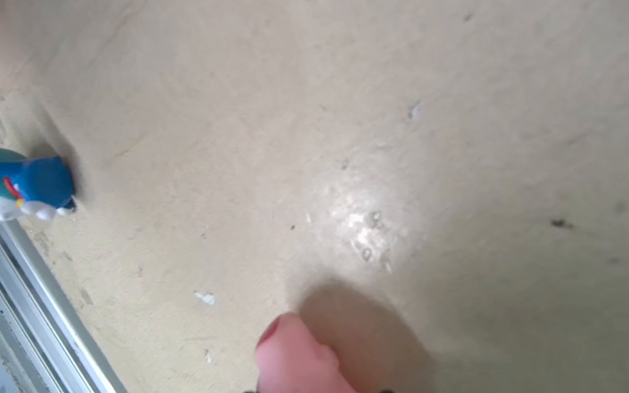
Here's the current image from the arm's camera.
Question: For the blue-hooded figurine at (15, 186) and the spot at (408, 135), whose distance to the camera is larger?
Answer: the blue-hooded figurine at (15, 186)

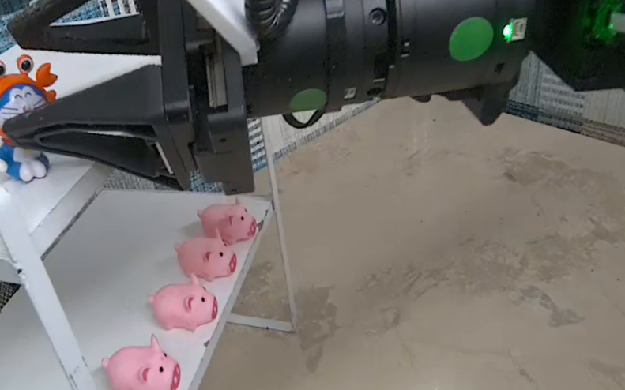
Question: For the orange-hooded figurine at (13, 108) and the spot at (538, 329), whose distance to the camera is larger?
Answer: the spot at (538, 329)

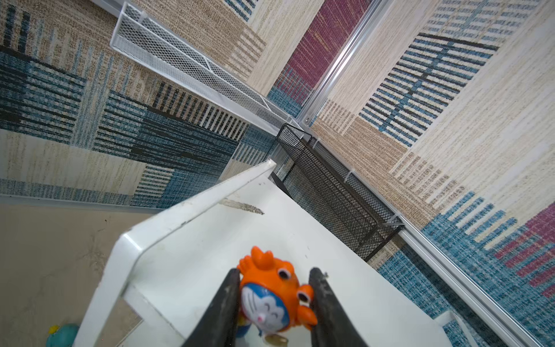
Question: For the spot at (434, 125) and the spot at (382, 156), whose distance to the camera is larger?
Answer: the spot at (382, 156)

